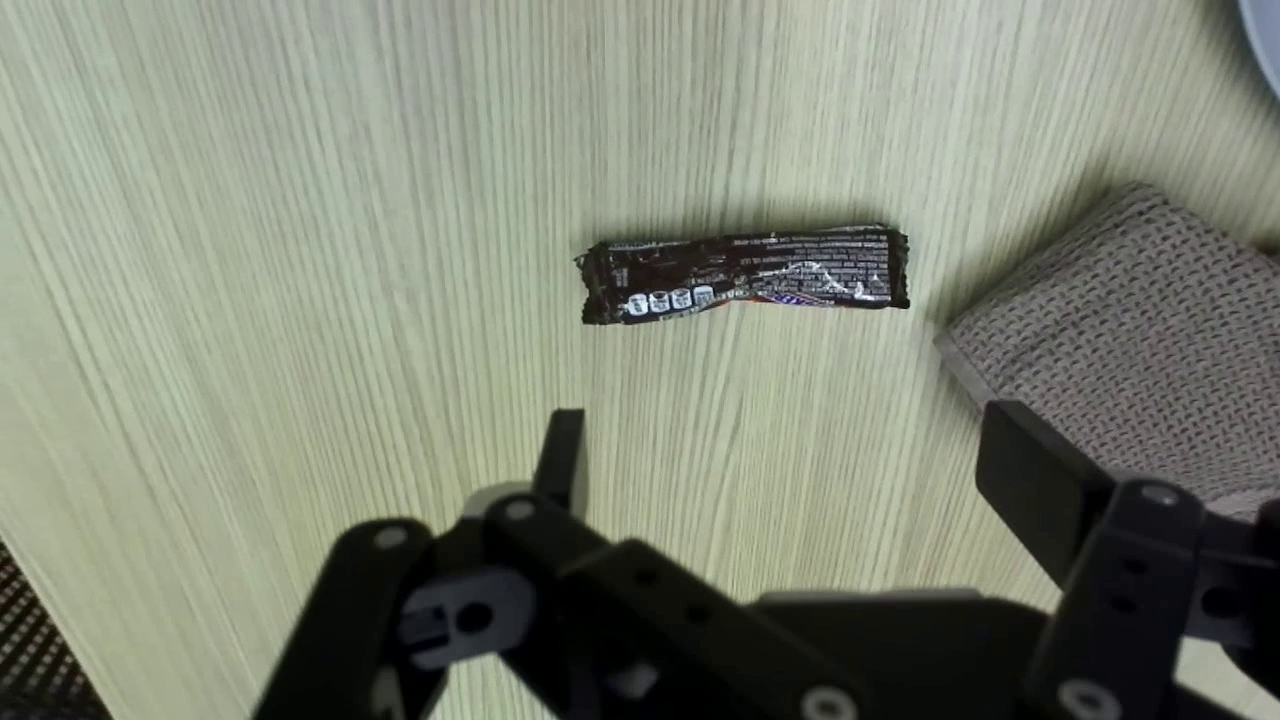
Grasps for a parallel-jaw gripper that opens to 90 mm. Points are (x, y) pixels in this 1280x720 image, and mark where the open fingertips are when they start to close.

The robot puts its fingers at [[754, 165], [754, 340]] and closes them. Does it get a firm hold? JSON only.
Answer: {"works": true}

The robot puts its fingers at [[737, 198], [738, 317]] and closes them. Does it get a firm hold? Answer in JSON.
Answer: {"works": true}

